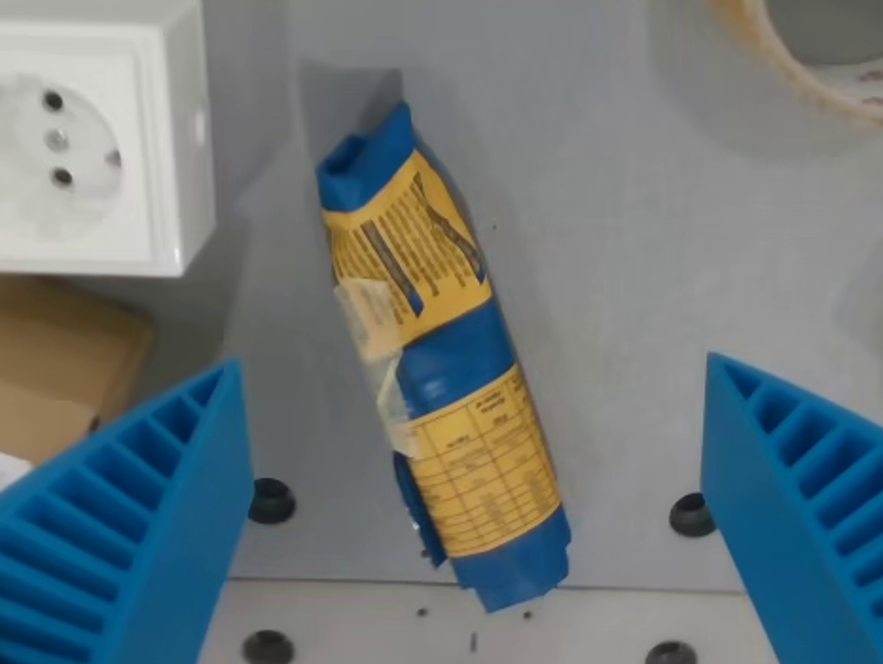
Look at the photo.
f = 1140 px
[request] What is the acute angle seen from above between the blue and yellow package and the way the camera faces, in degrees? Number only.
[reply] 17
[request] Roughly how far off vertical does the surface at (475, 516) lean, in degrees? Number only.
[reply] 85
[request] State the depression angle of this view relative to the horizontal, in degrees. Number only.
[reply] 66
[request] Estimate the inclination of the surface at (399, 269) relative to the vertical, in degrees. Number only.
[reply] 62
